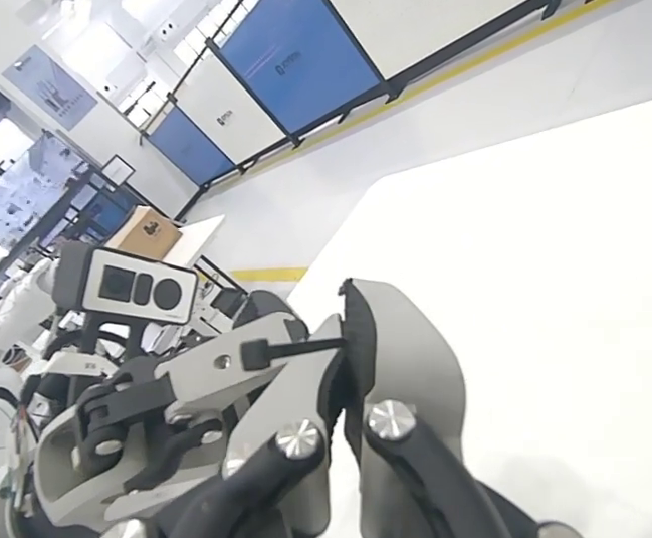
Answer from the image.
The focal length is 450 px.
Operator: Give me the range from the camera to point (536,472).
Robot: Around 0.25 metres.
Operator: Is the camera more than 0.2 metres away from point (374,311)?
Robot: No.
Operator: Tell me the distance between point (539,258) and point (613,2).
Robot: Around 2.32 metres.
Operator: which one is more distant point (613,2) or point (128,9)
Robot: Point (128,9).
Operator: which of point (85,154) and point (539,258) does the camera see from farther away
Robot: Point (85,154).
